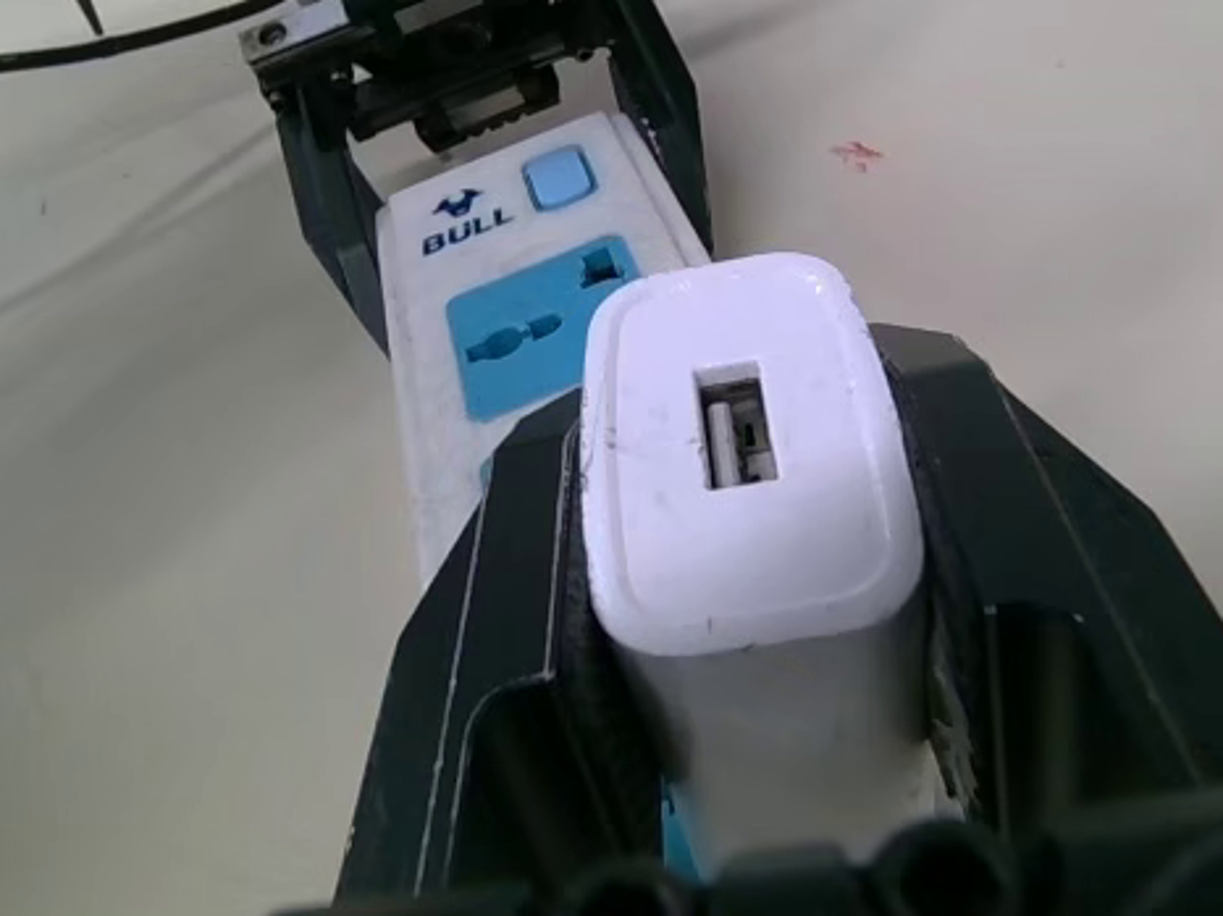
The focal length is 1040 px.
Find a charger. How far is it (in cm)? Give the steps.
Location: (749, 499)
Endpoints: (591, 580), (923, 543)
Apparent size = √((923 − 591)² + (580 − 543)²) = 334 px
Actual size ≈ 2.2 cm
Depth = focal length × actual size / apparent size = 1040 × 2.2 / 334 = 6.9 cm
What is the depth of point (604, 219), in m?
0.190
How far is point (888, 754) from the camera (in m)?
0.076
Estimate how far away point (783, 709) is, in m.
0.070
